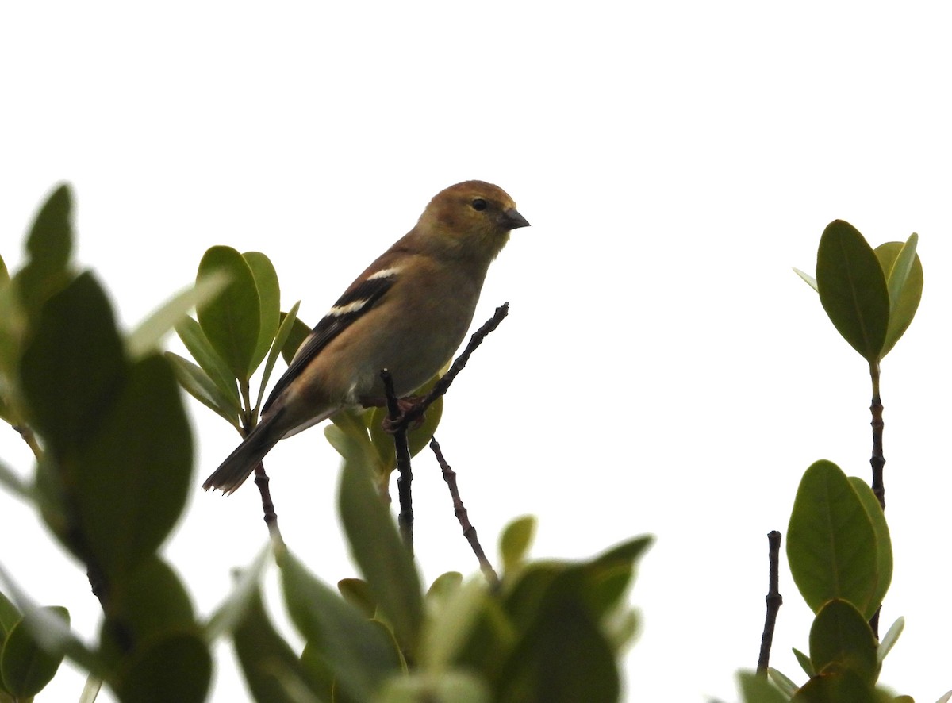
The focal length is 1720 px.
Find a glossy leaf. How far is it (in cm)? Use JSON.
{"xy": [380, 547], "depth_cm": 39.4}
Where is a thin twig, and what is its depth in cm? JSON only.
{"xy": [877, 462], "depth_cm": 55.7}
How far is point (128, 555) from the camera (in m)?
0.387
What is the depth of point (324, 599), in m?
0.390
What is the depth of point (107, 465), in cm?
38.4
